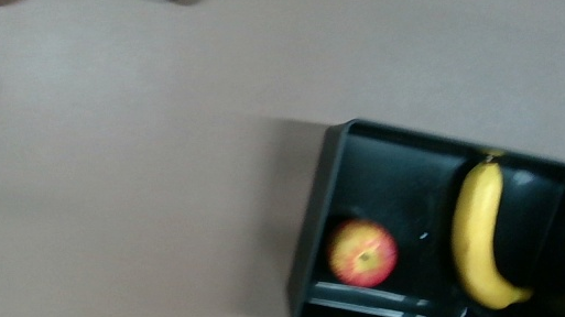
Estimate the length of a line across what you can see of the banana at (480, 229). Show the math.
Actual size ≈ 16.8 cm
Opposite edges: (467, 175), (501, 308)
Size in pixels = √((501 − 467)² + (308 − 175)²) = 137 px
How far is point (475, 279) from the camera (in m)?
0.497
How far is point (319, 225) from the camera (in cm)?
42.1
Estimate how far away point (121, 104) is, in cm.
49.0
